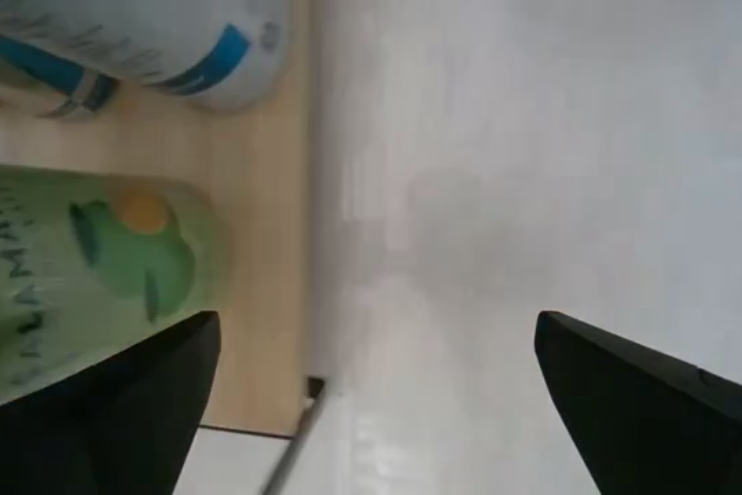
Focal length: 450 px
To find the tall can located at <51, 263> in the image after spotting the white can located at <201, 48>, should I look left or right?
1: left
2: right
1
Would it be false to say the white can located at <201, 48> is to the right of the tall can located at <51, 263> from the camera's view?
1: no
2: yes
1
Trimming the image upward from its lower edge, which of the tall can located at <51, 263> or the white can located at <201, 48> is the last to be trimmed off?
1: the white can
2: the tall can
1
